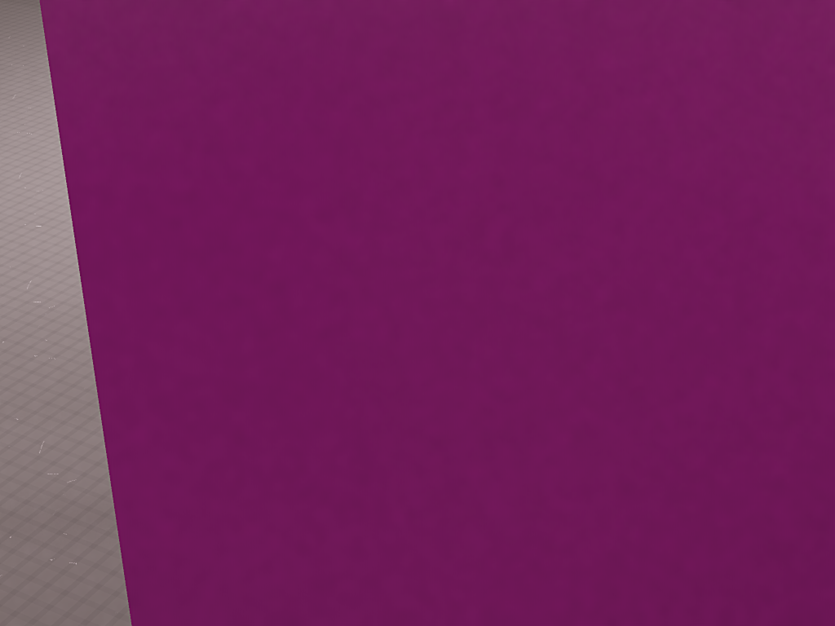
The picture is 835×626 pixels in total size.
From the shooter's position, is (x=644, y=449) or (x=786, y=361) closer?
(x=786, y=361)

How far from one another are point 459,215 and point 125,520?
0.468 ft

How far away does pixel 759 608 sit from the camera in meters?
0.292

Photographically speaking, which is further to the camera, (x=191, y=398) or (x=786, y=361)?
(x=191, y=398)

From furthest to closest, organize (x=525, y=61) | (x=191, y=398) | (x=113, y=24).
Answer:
(x=191, y=398), (x=113, y=24), (x=525, y=61)

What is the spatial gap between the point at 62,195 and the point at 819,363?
3.862 feet

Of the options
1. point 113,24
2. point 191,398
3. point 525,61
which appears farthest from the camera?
point 191,398

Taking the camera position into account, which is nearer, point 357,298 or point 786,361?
point 786,361

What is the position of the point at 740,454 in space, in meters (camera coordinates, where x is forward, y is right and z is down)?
(0.274, 0.071, 0.031)

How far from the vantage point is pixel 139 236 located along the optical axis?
29.6 centimetres

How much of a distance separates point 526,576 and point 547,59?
133mm

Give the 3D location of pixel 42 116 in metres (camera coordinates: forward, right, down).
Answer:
(1.539, -0.466, -0.245)

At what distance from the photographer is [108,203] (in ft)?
0.966

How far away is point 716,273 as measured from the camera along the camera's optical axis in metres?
0.255

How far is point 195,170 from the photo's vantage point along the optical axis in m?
0.282

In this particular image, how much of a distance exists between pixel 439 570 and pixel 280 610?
53 millimetres

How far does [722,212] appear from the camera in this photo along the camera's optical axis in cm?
24.9

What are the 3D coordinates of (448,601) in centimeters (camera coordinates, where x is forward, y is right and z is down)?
(32.1, 0.8, 7.5)

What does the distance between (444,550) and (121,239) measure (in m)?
0.111

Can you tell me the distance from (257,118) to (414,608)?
13.7 cm

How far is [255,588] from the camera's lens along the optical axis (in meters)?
0.341

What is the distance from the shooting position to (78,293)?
1138mm

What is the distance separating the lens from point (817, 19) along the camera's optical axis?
0.740 ft
